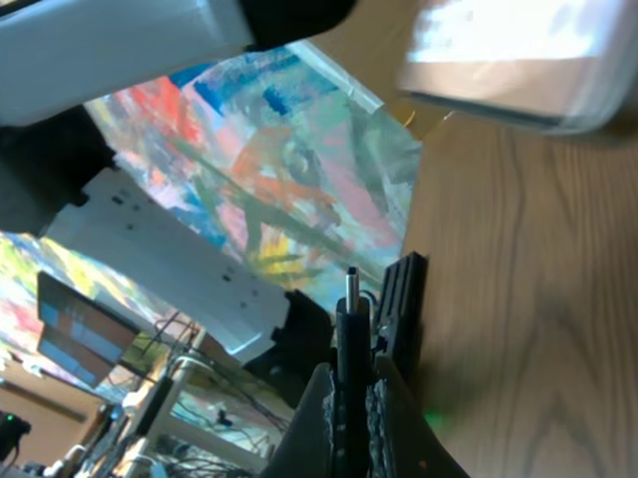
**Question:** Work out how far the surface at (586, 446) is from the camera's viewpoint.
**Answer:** around 27.1 cm

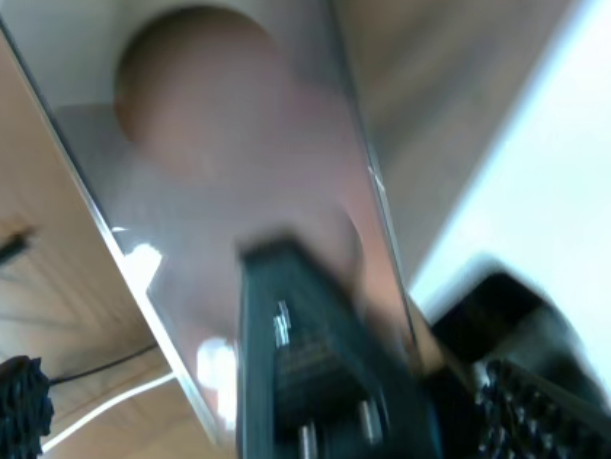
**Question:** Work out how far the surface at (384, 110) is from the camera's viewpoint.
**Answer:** around 40.1 cm

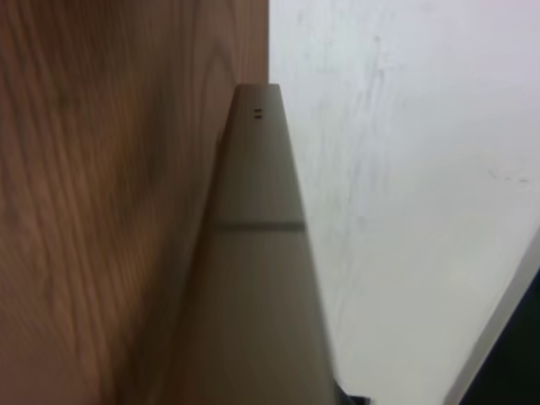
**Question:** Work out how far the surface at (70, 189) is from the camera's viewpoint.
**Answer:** around 31.0 cm

